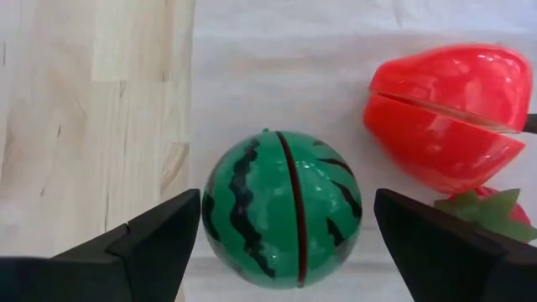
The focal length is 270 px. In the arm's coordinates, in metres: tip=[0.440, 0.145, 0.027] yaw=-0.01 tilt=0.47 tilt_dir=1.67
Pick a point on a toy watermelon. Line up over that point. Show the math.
Toy watermelon: pixel (283, 208)
Spot straight below the gripper: (292, 199)
Gap right in the image: about -0.004 m
Gap up in the image: about -0.001 m
Image right, in the arm's axes = (cos(yaw), sin(yaw)) = (cos(-0.01), sin(-0.01)) = (1.000, -0.010)
Image up, in the arm's axes = (-sin(yaw), cos(yaw)) = (0.010, 1.000)
Move = gap right * image right + gap up * image up = -0.004 * (1.000, -0.010) + (-0.001) * (0.010, 1.000) = (-0.004, -0.001) m
Goal = tip + move = (0.440, 0.145) + (-0.004, -0.001) = (0.436, 0.144) m
Distance to move = sqrt((-0.004)^2 + (-0.001)^2) = 0.004 m
Lined up before moving (within 0.02 m)? 0.004 < 0.02, so yes
